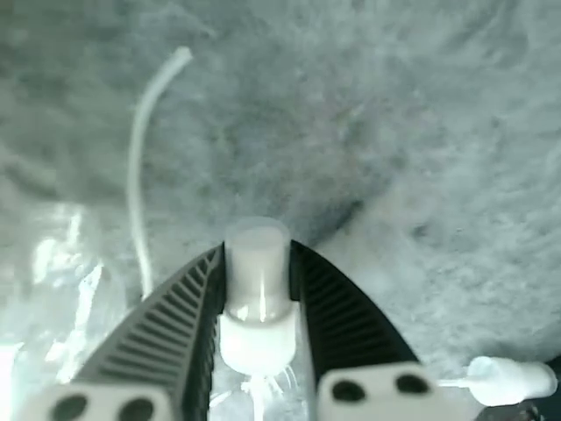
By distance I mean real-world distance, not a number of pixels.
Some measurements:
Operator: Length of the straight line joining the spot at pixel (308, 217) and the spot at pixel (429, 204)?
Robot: 4.6 centimetres
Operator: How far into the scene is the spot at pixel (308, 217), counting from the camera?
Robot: 15.3 centimetres
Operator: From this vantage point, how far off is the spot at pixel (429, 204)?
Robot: 15.2 centimetres
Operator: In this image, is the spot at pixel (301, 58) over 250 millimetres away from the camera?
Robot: no
